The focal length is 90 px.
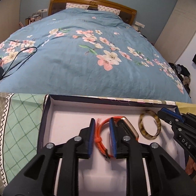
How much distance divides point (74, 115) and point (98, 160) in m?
0.082

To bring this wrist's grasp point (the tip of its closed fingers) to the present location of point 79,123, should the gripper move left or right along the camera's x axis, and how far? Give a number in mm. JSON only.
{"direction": "left", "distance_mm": 36}

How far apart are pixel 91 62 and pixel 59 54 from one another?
128 mm

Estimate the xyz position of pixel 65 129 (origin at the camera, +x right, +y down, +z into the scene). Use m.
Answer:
(-0.051, 0.049, 0.132)

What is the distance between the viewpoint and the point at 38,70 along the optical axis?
10.00 inches

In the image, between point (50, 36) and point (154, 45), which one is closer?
point (50, 36)

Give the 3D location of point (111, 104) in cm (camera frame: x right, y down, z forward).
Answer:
(2.2, 1.1, 15.2)

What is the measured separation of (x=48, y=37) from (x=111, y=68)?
422 mm

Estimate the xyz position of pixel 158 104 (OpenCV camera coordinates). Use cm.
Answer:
(13.2, 1.4, 17.2)

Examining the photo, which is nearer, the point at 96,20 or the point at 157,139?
the point at 157,139

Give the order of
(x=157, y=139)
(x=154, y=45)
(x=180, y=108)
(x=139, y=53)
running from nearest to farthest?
(x=157, y=139) < (x=180, y=108) < (x=139, y=53) < (x=154, y=45)

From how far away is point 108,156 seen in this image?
0.363 feet

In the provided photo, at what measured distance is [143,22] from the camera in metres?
1.401

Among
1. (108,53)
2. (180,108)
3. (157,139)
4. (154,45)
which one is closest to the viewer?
(157,139)

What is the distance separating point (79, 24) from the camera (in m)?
0.537

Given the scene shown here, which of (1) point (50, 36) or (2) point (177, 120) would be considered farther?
(1) point (50, 36)

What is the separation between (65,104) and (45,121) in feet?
0.136

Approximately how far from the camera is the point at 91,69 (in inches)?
12.28

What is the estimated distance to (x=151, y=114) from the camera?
7.08 inches

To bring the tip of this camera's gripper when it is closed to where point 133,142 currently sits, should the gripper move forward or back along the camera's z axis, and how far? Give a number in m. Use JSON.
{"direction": "back", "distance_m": 0.060}

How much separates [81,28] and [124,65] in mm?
407

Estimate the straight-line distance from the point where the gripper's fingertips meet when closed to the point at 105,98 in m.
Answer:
0.037

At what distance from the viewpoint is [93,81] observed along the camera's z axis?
314 mm

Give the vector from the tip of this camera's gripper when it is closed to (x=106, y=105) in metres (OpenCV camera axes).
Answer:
(0.009, -0.021, 0.020)

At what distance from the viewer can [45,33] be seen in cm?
47.1

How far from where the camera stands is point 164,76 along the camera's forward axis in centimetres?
49.8

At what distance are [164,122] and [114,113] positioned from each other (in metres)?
0.139
